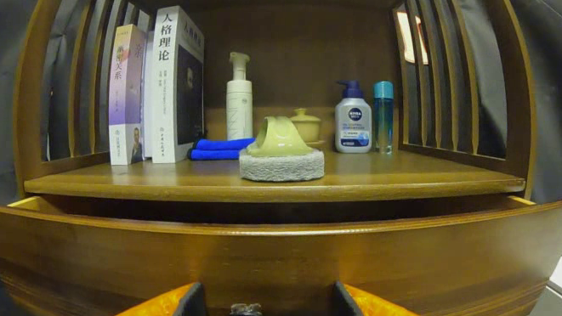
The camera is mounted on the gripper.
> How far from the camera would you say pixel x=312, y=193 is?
204 mm
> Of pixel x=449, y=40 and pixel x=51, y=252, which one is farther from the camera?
Pixel x=449, y=40
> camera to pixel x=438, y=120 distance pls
392 mm
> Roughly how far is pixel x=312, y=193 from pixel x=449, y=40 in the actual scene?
353 mm
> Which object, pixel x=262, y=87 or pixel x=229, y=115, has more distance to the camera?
Pixel x=262, y=87
